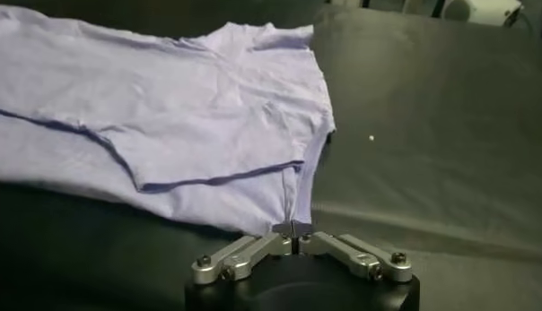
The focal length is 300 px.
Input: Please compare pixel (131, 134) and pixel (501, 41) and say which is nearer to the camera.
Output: Pixel (131, 134).
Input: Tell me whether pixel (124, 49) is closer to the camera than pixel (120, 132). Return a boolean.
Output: False
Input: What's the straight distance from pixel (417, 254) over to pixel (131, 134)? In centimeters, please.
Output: ~28.1 centimeters.
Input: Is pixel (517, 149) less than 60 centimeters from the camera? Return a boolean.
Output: True
